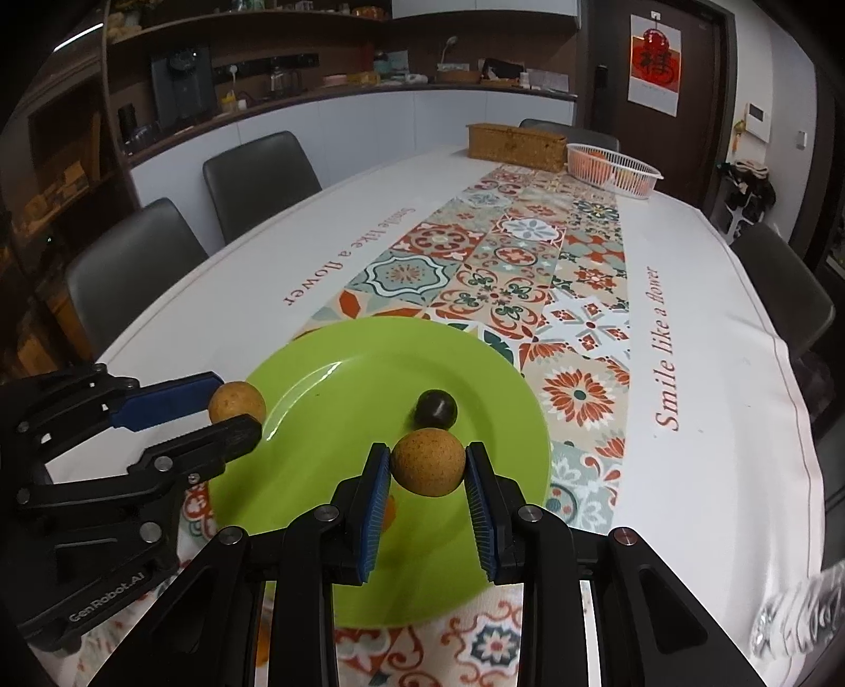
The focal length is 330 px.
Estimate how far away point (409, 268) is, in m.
0.350
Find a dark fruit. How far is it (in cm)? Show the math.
Pixel: (435, 409)
Edge pixels: (415, 407), (457, 410)
Apparent size = sqrt((457 - 415)^2 + (410 - 407)^2) = 42 px
Actual size ≈ 2.5 cm
Distance from the camera = focal length * actual size / apparent size = 330 * 2.5 / 42 = 19.6 cm
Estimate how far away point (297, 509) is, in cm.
17.2
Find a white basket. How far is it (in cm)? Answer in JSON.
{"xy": [611, 170], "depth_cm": 54.7}
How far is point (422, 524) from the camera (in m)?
0.166
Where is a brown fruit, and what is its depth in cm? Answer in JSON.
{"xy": [426, 461], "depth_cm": 10.8}
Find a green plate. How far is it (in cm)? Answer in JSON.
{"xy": [341, 387], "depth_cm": 23.2}
